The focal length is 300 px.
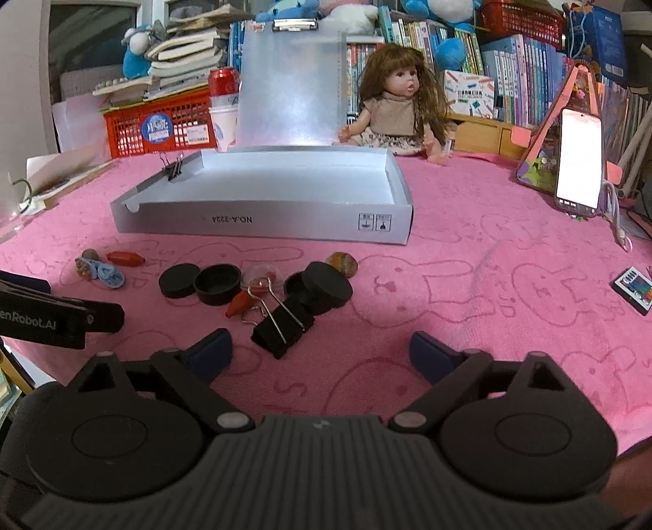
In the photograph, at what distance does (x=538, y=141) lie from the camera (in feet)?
1.27

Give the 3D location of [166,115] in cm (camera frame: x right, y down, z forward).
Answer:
(-38.8, -35.9, 62.7)

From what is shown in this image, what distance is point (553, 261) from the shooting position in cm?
23.5

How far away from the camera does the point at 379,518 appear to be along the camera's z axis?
0.106 ft

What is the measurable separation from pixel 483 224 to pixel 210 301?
283 mm

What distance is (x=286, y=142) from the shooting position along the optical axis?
57.5 centimetres

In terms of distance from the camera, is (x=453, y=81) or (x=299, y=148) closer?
(x=299, y=148)

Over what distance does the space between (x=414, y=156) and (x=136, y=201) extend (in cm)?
48.2

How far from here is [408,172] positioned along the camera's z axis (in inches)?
17.90

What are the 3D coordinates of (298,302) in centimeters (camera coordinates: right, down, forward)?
(-1.4, 2.6, 17.9)

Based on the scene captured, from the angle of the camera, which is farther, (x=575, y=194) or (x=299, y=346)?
(x=575, y=194)

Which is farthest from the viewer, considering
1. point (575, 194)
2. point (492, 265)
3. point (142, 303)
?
point (575, 194)

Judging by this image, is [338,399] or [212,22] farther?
[212,22]

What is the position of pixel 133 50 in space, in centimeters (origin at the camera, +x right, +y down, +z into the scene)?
(-49.2, -54.5, 53.4)

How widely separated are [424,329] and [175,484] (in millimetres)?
163

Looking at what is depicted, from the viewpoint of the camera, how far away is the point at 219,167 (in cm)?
45.8

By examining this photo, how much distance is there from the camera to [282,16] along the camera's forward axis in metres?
0.54

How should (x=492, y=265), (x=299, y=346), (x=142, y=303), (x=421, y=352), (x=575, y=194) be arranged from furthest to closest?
(x=575, y=194)
(x=492, y=265)
(x=142, y=303)
(x=299, y=346)
(x=421, y=352)

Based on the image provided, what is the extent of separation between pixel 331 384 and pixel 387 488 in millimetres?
109

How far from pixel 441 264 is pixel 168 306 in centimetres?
21.0

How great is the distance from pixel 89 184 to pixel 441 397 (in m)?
0.69

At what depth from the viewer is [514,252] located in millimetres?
250

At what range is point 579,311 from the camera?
0.572ft
